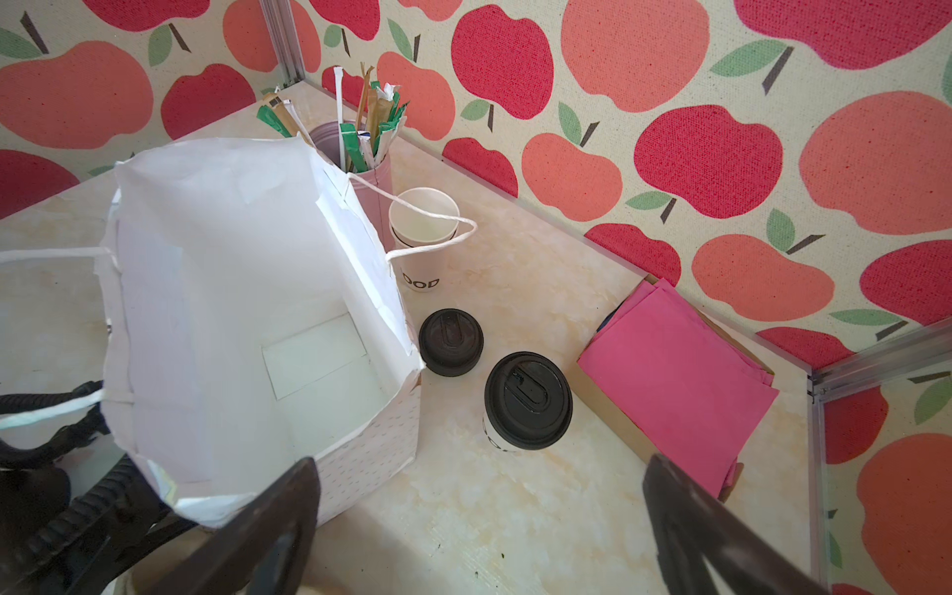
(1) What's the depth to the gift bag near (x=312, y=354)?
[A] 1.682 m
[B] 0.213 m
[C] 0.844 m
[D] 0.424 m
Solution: D
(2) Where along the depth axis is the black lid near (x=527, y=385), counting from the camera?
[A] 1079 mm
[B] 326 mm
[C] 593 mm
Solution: B
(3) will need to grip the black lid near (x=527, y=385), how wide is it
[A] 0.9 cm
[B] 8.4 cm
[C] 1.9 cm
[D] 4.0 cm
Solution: B
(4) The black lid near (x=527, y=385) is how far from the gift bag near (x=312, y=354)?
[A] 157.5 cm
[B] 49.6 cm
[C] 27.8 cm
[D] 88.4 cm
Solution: C
